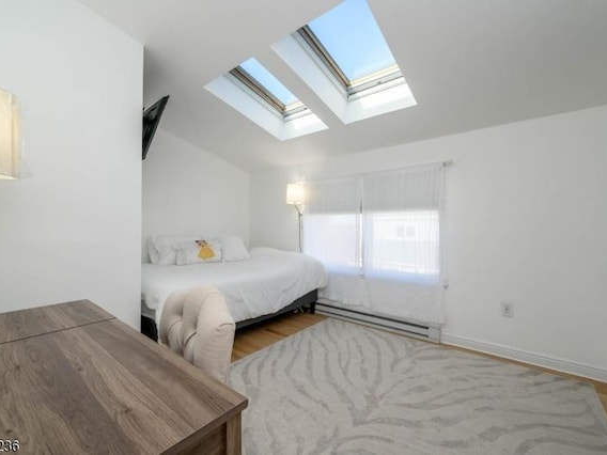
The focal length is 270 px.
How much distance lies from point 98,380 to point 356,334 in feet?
8.01

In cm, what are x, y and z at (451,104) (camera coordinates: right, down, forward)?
(120, -100, 222)

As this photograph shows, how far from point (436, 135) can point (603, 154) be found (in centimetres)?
116

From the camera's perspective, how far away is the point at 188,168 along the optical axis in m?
3.68

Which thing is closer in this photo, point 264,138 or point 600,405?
point 600,405

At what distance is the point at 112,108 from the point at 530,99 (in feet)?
9.90

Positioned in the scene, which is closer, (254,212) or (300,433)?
(300,433)

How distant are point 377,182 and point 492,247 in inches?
48.7

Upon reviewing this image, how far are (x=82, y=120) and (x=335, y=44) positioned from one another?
1.92 m

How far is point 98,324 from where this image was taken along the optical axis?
1.01 m

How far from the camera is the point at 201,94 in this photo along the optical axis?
256cm

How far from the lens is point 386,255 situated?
295cm

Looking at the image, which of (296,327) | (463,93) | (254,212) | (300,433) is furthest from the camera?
(254,212)

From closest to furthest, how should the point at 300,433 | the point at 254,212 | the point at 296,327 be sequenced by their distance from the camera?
the point at 300,433 < the point at 296,327 < the point at 254,212

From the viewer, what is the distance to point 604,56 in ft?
5.31

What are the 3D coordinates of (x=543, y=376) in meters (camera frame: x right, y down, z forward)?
(1.77, 1.10, 2.01)

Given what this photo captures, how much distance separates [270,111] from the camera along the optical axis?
312 cm

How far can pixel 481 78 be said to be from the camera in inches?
75.7

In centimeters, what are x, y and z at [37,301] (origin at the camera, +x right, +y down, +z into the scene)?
(-155, 43, 159)

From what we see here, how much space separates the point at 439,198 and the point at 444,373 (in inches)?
59.5

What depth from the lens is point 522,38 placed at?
159cm

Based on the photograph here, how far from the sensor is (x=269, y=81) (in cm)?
275

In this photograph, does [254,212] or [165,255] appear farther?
[254,212]
